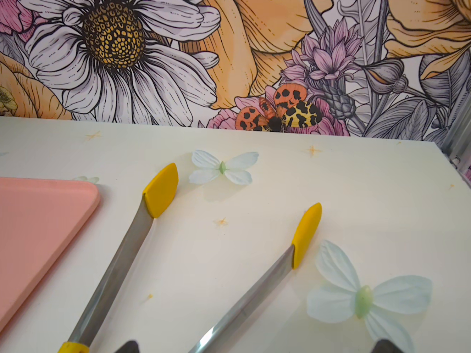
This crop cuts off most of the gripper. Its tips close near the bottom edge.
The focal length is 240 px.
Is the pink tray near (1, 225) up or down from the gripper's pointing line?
Down

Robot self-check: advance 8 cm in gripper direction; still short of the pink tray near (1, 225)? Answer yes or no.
Yes

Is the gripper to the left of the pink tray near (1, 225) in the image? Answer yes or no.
No

